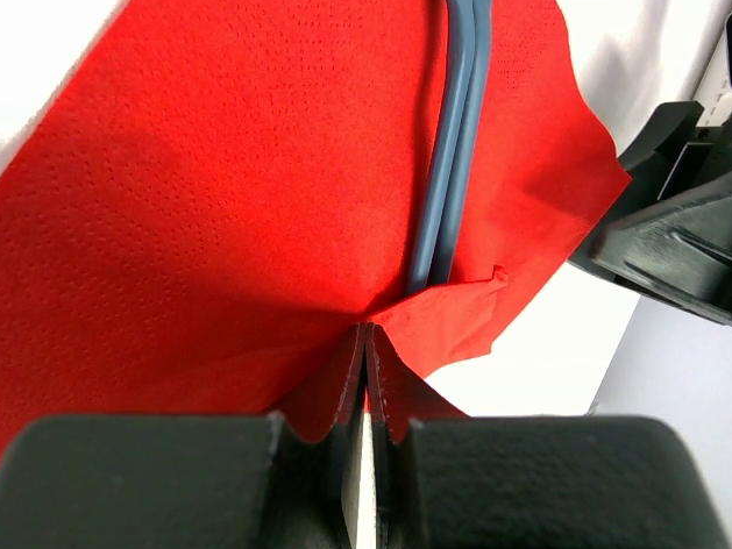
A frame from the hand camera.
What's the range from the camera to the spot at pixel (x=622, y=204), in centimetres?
about 21.7 cm
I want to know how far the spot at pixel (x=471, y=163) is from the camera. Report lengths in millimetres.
about 153 mm
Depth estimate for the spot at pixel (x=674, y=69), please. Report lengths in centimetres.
about 32.5 cm
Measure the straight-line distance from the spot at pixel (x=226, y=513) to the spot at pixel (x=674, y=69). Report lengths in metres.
about 0.408 m
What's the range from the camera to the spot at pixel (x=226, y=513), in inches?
about 1.2 in
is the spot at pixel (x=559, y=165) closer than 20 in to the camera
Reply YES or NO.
YES
